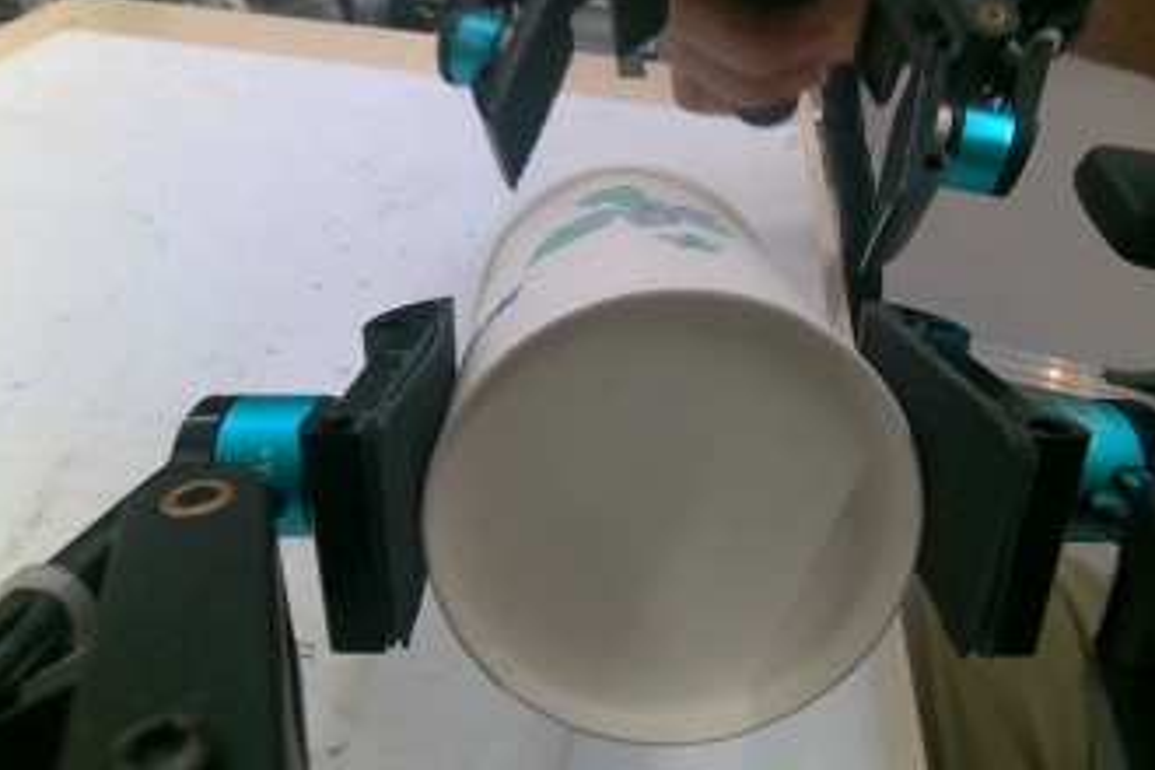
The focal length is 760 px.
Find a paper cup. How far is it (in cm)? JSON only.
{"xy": [673, 498], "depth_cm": 8.1}
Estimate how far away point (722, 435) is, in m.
0.079
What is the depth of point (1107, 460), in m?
0.075
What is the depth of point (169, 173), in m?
0.388
